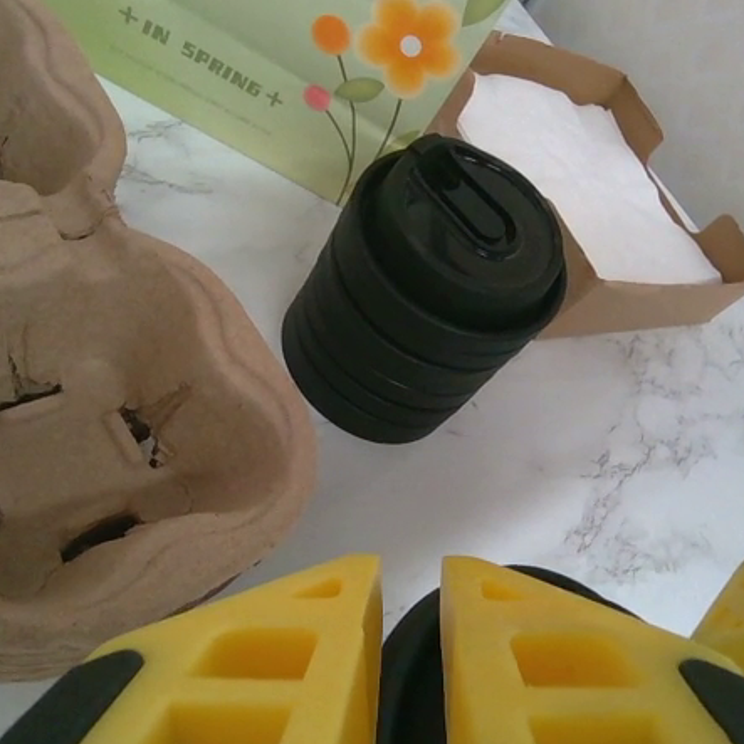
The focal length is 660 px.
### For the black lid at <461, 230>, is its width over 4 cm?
Yes

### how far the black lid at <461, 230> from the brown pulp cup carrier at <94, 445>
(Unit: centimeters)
Approx. 13.6 cm

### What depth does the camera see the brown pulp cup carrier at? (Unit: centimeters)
Approx. 19.1 cm

